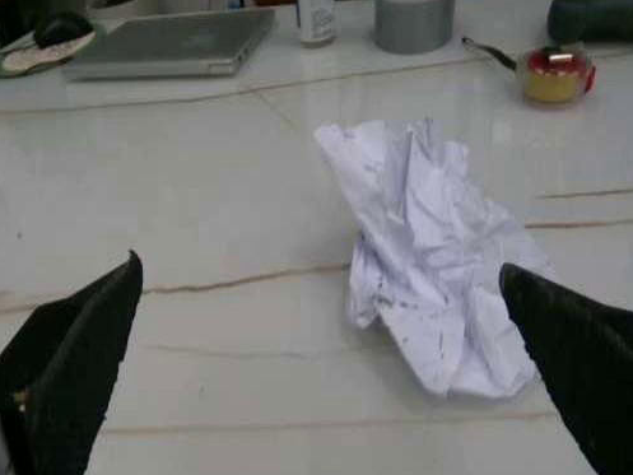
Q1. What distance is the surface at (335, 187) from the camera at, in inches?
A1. 15.1 inches

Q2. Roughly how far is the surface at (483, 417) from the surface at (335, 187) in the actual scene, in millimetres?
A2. 200 millimetres

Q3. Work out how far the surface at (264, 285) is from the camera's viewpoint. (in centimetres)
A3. 31.2 centimetres

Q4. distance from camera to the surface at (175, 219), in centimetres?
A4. 37.6 centimetres

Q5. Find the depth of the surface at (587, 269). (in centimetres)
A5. 29.6 centimetres

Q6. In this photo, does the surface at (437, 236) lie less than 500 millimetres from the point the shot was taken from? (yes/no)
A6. yes

